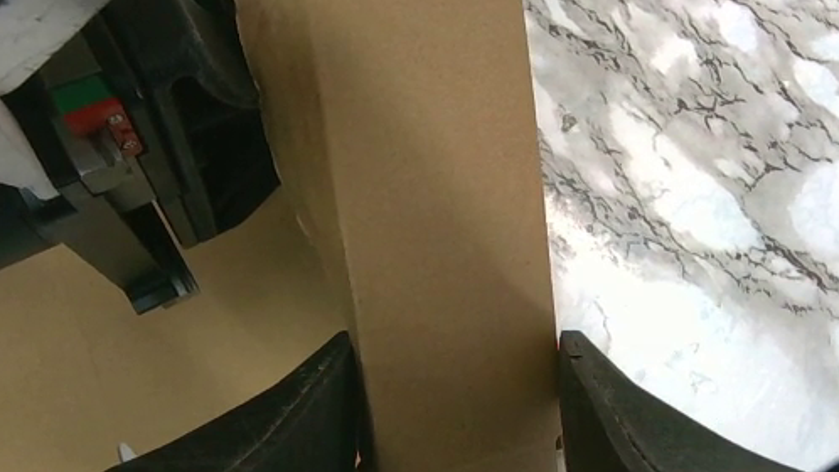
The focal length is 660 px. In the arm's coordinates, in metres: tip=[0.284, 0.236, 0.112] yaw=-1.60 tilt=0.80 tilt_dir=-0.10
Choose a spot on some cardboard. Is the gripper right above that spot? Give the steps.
Cardboard: pixel (390, 63)
Spot straight below the gripper: (459, 347)
Error right in the picture: about -0.013 m
Error up in the picture: about 0.059 m
Picture right, in the arm's axes = (cos(yaw), sin(yaw)) = (cos(-1.60), sin(-1.60)) = (-0.029, -1.000)
Picture up, in the arm's axes = (-sin(yaw), cos(yaw)) = (1.000, -0.029)
Move = error right * picture right + error up * picture up = -0.013 * (-0.029, -1.000) + 0.059 * (1.000, -0.029) = (0.059, 0.011) m
Goal = tip + move = (0.284, 0.236) + (0.059, 0.011) = (0.343, 0.247) m
Distance to move = sqrt(0.059^2 + 0.011^2) = 0.060 m
Lined up (within 0.02 m)? 0.060 >= 0.02, so no
